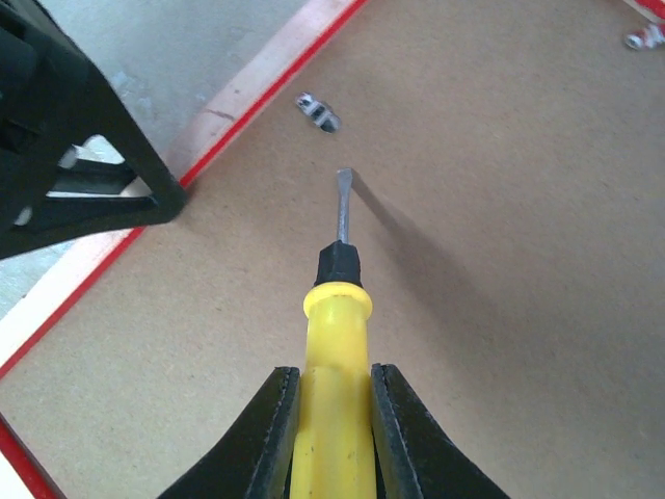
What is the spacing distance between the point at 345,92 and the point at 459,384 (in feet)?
0.410

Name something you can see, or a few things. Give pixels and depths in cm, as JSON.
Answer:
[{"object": "flat screwdriver", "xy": [334, 303], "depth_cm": 10.7}, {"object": "turn clip", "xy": [317, 112], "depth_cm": 16.9}, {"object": "brown backing board", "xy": [498, 260], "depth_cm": 15.5}]

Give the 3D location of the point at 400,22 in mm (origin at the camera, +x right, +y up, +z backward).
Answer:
(29, 95, -170)

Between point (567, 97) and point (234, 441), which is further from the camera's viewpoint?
point (567, 97)

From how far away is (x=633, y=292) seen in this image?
148mm

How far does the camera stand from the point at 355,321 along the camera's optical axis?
0.105m

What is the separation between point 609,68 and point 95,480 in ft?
0.874

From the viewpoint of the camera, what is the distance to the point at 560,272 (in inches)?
5.96

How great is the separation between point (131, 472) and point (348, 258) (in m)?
0.132

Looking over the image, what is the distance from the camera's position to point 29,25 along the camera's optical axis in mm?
83

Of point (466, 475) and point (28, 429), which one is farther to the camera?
point (28, 429)

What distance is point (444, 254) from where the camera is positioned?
0.516 feet

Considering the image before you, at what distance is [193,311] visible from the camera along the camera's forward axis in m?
0.168

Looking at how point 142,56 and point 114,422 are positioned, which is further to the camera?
point 142,56

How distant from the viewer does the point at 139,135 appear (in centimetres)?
12.5

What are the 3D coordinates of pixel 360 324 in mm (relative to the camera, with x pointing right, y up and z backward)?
(7, -20, -105)

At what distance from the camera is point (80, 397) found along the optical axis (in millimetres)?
172

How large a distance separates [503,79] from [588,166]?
4.7 centimetres
